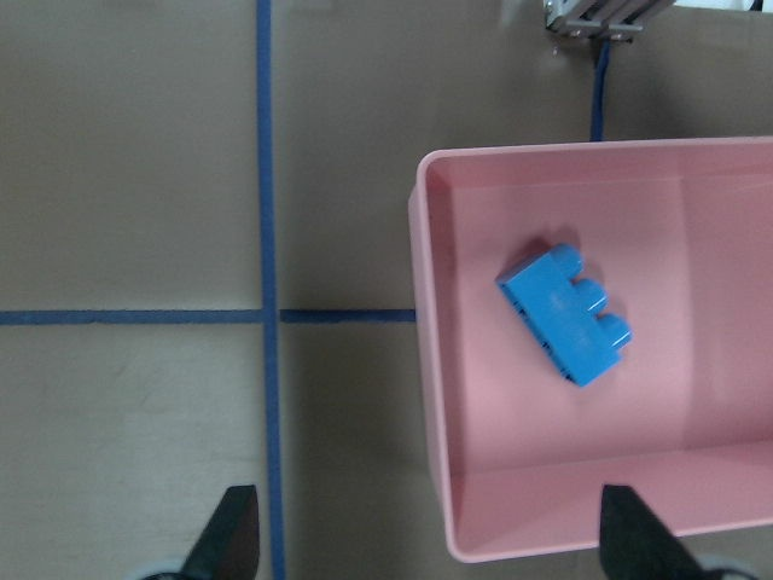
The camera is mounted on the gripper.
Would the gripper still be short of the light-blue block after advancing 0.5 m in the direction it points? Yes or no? no
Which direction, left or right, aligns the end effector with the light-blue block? right
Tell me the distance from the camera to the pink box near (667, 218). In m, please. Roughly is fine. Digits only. 0.43
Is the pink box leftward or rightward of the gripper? right
